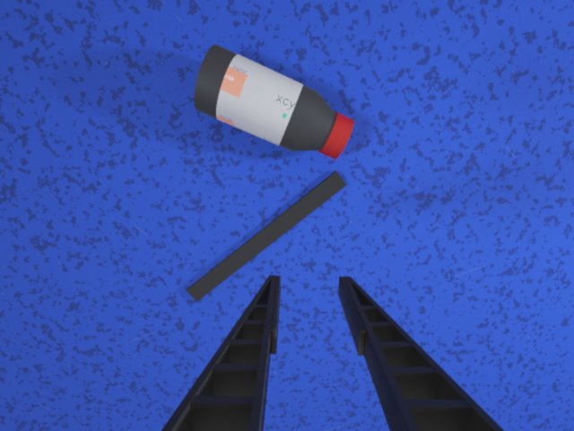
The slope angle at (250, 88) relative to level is 9°.
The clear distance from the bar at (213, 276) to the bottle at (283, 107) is 1.7 centimetres.
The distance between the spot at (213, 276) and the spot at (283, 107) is 15.4 centimetres.
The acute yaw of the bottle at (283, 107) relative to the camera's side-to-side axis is 23°.
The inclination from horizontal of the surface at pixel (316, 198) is 0°.
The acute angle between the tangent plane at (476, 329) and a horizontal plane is 0°.
